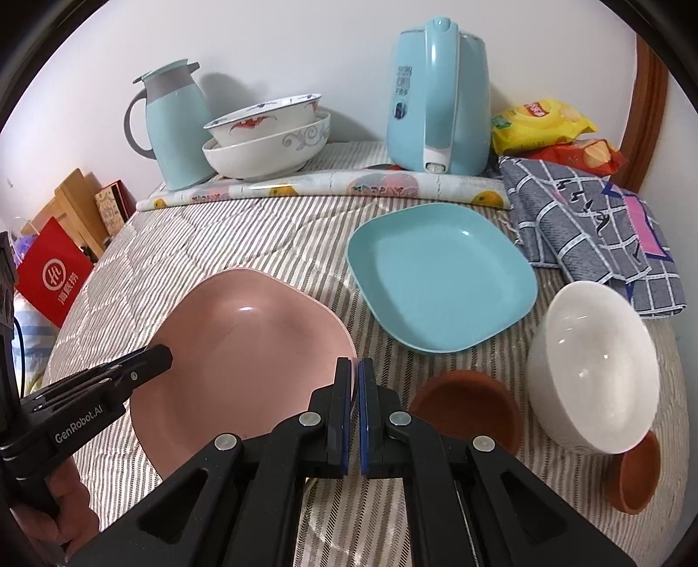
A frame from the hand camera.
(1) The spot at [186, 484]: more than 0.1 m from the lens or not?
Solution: No.
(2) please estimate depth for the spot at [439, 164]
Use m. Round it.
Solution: About 0.28 m.
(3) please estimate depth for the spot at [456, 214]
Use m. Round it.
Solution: Maybe 0.24 m.
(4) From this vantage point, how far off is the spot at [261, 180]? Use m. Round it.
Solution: Roughly 0.32 m from the viewpoint.
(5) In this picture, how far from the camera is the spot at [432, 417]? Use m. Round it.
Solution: 0.15 m or so.
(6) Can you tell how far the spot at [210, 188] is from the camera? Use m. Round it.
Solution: Approximately 0.33 m.
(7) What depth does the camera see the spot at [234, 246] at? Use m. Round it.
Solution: Maybe 0.28 m.
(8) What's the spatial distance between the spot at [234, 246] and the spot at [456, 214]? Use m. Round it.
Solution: Just about 0.24 m.
